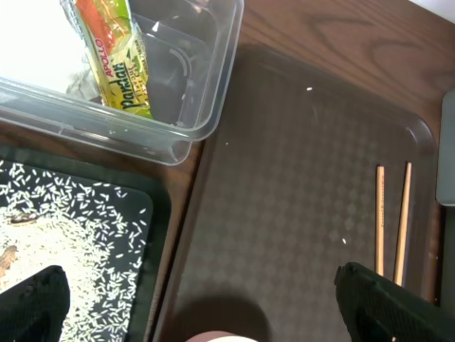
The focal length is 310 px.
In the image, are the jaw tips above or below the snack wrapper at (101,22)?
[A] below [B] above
A
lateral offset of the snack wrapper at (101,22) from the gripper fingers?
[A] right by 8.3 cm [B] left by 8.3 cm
B
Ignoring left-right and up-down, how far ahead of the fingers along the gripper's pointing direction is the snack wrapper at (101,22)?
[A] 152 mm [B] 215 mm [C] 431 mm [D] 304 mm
B
